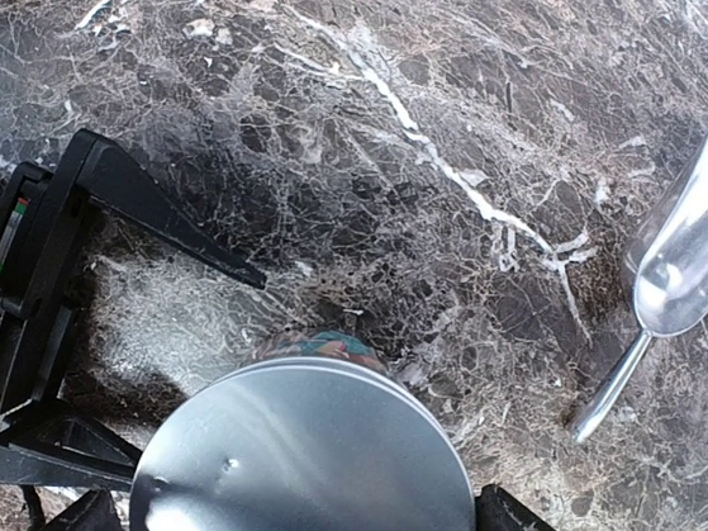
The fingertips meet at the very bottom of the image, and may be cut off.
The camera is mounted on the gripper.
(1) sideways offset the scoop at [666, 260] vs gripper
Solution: For the scoop at [666, 260]: 16.1 cm right.
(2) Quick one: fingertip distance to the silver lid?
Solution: Distance is 1.2 cm.
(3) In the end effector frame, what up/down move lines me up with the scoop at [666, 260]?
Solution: Shift 4.1 cm up to line up.
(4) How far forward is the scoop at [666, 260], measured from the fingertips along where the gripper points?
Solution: Still 7.1 cm.
